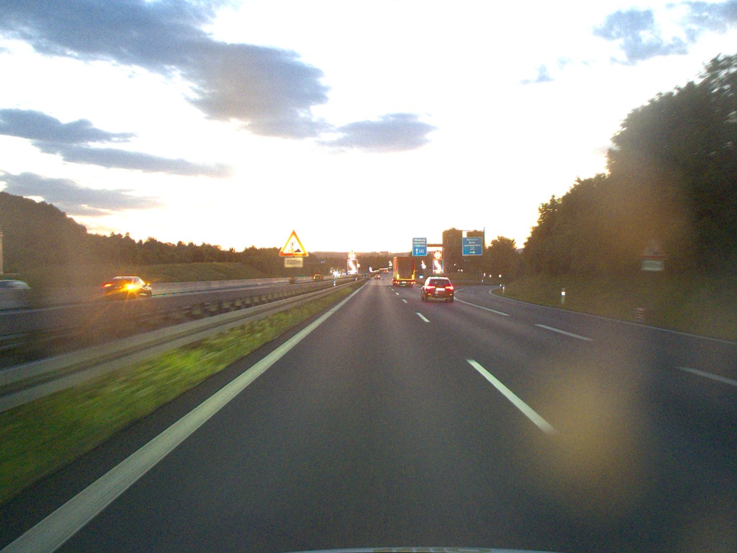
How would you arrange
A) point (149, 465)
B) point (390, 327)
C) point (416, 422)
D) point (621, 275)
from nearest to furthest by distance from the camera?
point (149, 465)
point (416, 422)
point (390, 327)
point (621, 275)

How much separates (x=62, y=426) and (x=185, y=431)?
1366 mm

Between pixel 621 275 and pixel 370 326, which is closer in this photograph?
pixel 370 326

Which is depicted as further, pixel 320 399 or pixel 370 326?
pixel 370 326

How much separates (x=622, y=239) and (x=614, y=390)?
39135 millimetres

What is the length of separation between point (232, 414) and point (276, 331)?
11.2m

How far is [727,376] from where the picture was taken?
11733 millimetres

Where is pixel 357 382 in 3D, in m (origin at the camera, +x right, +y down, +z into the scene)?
(-0.15, 1.43, 10.56)

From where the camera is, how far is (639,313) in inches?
1146

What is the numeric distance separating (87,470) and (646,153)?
4974cm

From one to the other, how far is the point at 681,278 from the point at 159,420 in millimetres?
32838

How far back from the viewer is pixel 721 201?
34.5 m

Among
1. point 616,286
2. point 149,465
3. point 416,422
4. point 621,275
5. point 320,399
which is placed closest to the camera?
point 149,465

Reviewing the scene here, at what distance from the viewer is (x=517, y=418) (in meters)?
7.89

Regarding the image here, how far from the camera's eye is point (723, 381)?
1094 cm

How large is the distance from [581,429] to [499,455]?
1621mm

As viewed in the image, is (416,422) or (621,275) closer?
(416,422)

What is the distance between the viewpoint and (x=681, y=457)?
633cm

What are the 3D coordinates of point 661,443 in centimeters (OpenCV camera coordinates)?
(273, 148, 686)

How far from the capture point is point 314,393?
31.3ft

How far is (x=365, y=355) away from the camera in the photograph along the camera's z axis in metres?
14.1

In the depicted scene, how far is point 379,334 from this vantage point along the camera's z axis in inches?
759

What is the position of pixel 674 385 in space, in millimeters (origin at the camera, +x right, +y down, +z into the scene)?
(4380, 1492, 10513)
